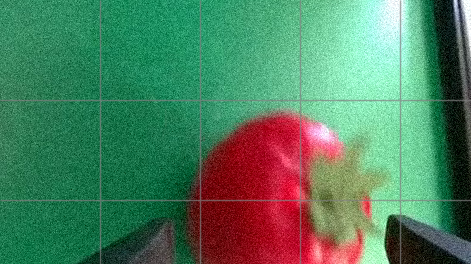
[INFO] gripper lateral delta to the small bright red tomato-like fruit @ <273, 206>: 0.4 cm left
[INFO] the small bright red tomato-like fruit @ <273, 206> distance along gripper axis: 1.1 cm
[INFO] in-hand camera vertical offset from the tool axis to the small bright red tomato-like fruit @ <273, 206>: 0.2 cm up
